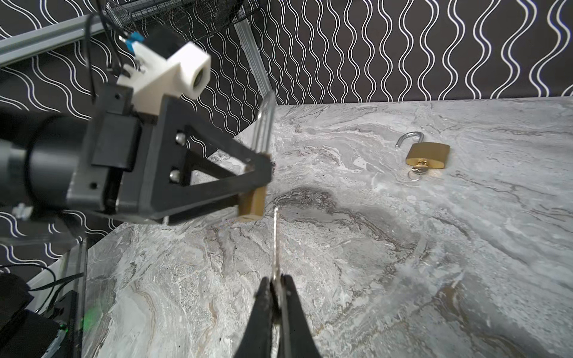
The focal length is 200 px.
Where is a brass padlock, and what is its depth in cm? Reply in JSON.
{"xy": [426, 155], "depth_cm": 29.7}
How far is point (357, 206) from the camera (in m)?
0.30
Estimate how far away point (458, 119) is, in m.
0.35
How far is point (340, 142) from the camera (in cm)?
43.5
